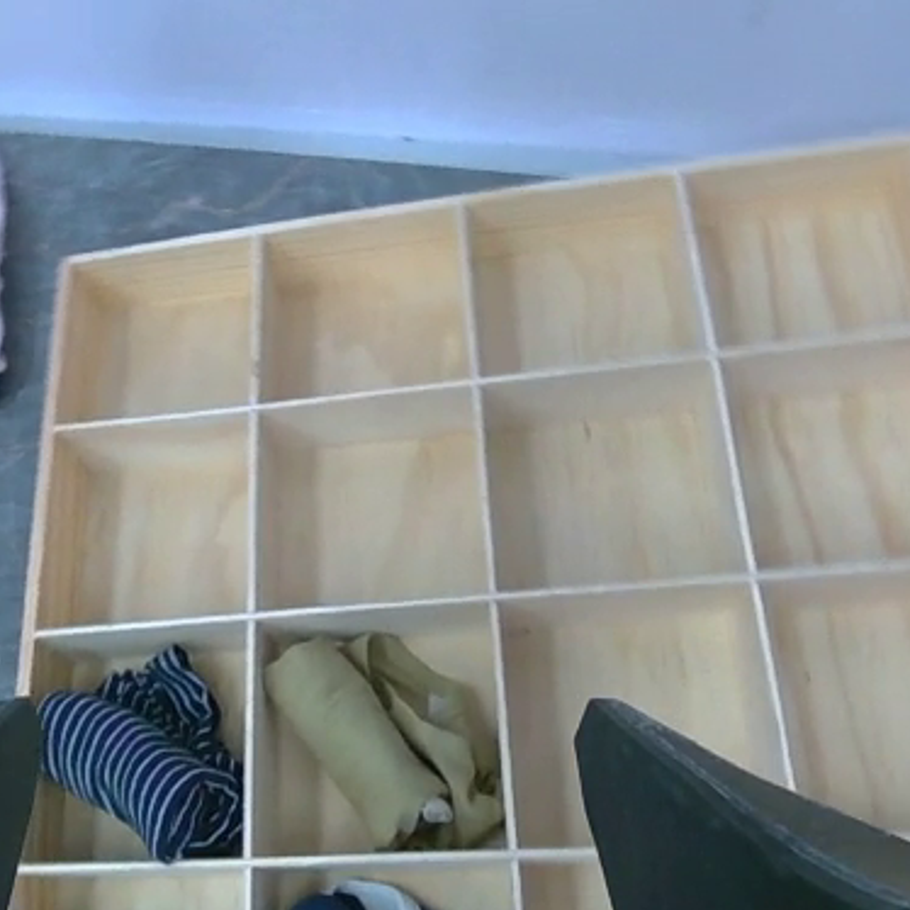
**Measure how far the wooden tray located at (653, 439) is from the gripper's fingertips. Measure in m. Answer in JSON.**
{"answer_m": 0.377}

